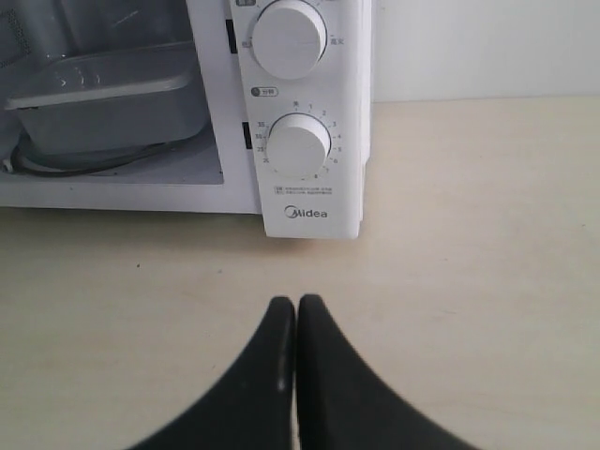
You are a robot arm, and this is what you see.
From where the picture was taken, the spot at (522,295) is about 345 mm away.
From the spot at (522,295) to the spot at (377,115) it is 342 mm.
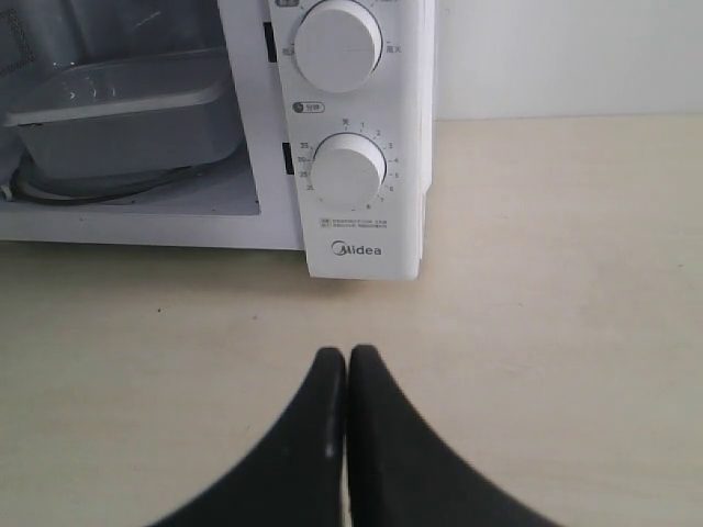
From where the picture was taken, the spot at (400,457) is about 75 mm away.
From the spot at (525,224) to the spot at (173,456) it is 326 mm.
